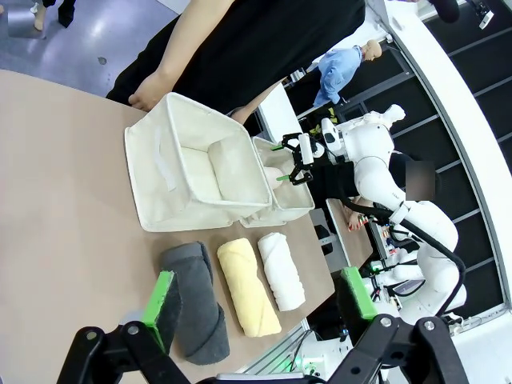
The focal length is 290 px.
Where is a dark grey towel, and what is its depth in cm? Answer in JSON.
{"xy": [202, 334], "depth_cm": 41.8}
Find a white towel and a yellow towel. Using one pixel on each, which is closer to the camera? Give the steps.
White towel: pixel (280, 268), depth ≈ 73.7 cm
Yellow towel: pixel (258, 320), depth ≈ 56.3 cm
Compare the depths: 56.3 < 73.7
Answer: yellow towel
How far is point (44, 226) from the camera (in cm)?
32.5
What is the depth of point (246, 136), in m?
0.702
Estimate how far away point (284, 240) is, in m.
0.774
